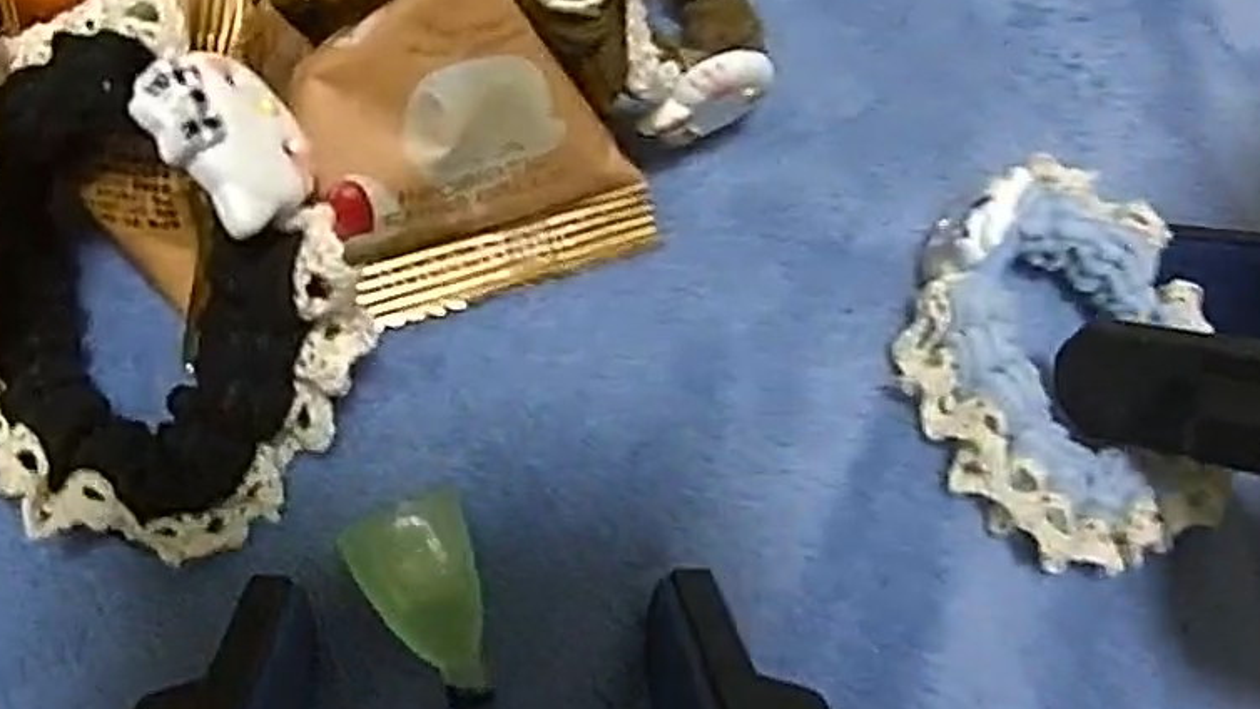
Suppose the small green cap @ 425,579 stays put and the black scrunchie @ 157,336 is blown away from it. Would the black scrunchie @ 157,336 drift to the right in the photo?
no
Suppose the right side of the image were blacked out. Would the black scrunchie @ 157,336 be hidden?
no
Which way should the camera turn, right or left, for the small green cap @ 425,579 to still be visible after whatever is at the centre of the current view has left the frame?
left
